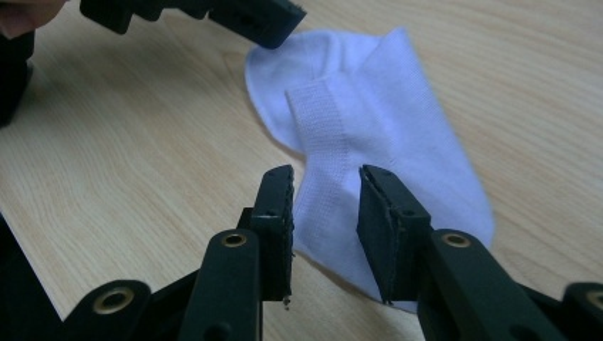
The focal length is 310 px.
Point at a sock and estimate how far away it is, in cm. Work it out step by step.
Pixel: (359, 117)
Edges: (301, 182), (443, 112)
Size in the image = √((443 − 301)² + (182 − 112)²) = 158 px
True size ≈ 6.1 cm
Depth = focal length × true size ÷ size in the image = 310 × 6.1 ÷ 158 = 12.0 cm
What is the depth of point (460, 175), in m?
0.099
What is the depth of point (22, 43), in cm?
14.9
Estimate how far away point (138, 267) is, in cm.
12.2
